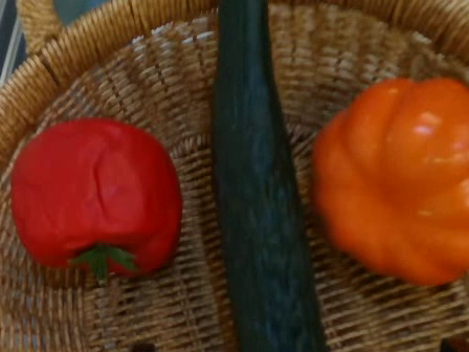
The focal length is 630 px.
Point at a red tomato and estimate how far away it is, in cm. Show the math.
Pixel: (98, 193)
Edge pixels: (12, 188), (181, 198)
Size in the image = √((181 − 12)² + (198 − 188)²) = 169 px
Actual size ≈ 7.5 cm
Depth = focal length × actual size ÷ size in the image = 630 × 7.5 ÷ 169 = 28.0 cm
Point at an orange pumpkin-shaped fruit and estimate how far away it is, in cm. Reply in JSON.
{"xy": [418, 173], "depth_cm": 22.5}
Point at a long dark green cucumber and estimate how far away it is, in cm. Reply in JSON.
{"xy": [266, 242], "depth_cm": 24.9}
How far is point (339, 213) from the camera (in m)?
0.255
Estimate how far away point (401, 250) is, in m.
0.244
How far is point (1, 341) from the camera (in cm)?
29.1
